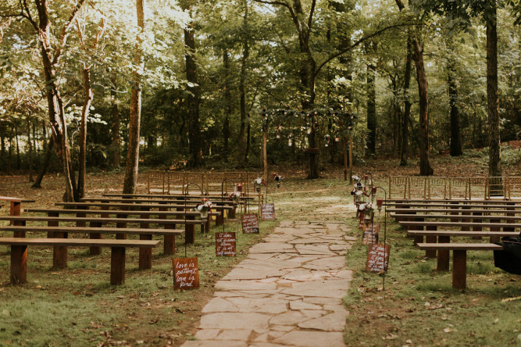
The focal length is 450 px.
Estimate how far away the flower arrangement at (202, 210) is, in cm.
642.6
